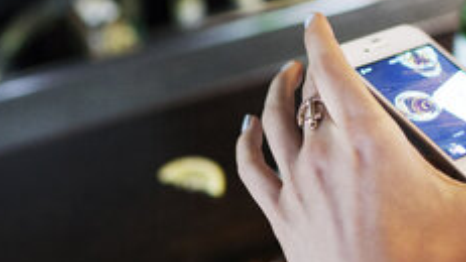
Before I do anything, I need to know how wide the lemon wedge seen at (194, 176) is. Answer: 2.7 centimeters
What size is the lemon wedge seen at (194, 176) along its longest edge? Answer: 5.2 centimeters
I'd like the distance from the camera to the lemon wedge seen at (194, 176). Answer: 100.5 centimeters
